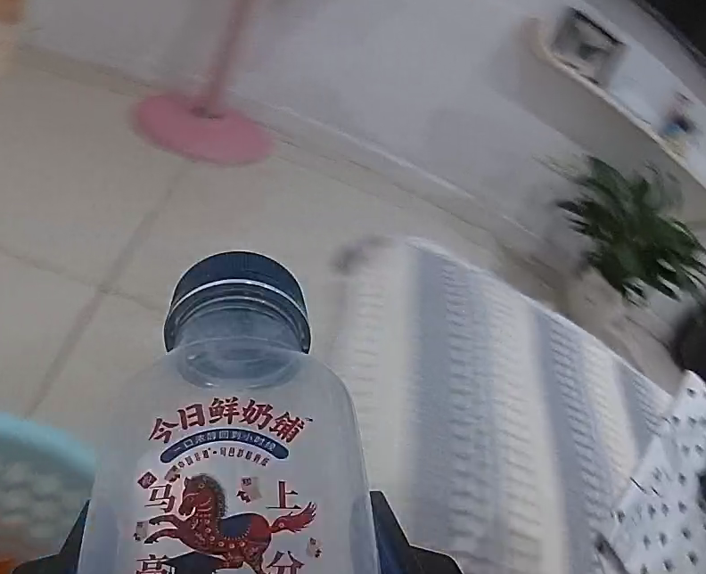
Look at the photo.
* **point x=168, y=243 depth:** 98.0 cm
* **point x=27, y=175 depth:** 95.1 cm
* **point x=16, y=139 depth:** 102.9 cm
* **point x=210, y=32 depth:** 144.1 cm
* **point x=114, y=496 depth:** 9.1 cm
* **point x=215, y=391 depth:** 11.1 cm
